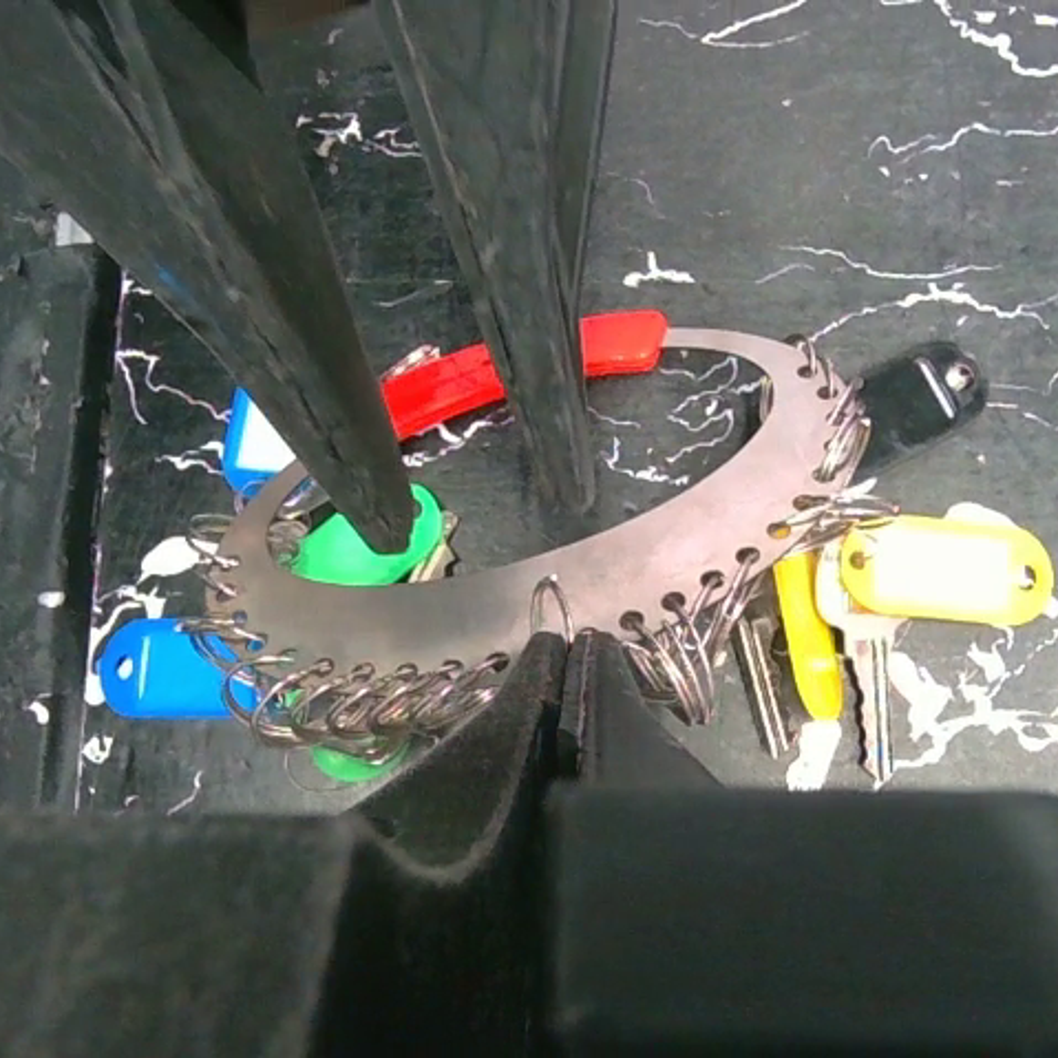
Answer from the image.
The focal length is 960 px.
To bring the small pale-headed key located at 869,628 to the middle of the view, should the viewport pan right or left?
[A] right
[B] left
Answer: A
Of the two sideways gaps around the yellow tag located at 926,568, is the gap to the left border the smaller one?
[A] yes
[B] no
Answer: B
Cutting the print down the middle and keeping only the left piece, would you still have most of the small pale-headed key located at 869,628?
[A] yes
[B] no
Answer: B
